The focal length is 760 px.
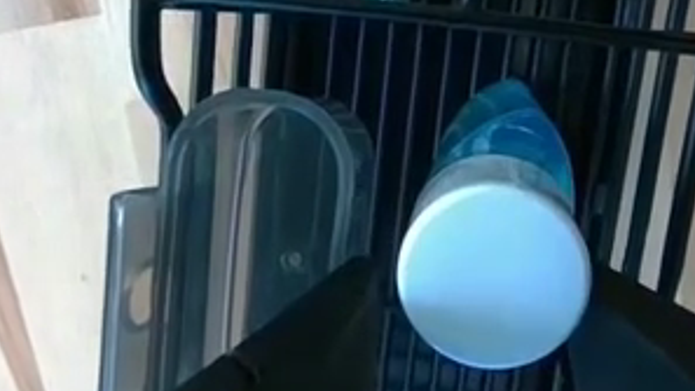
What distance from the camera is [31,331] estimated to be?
222 millimetres

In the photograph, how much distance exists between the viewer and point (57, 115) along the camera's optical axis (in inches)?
8.04

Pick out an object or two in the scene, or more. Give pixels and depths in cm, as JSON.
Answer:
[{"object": "white-capped blue bottle", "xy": [490, 254], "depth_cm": 8.6}]

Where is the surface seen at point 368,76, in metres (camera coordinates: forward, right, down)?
(0.181, 0.005, -0.029)

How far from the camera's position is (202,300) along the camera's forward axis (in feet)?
0.37

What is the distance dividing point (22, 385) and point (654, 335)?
7.83 inches

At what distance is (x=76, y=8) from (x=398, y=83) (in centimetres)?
8.5

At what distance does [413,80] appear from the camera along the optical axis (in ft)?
0.58

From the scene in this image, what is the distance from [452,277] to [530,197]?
0.01 metres

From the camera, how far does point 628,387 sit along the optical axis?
0.270 feet

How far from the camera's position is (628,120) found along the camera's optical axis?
17.5 cm

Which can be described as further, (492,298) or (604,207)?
(604,207)

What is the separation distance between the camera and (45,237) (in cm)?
21.4

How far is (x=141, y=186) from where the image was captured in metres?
0.21

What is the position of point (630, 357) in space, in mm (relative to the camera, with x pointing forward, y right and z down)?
(81, 31, 18)

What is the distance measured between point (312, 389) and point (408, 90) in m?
0.12

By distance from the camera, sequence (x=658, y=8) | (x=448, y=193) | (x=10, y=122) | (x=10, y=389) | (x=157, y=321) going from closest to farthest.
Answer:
(x=448, y=193) → (x=157, y=321) → (x=658, y=8) → (x=10, y=122) → (x=10, y=389)

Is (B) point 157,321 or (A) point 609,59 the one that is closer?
(B) point 157,321
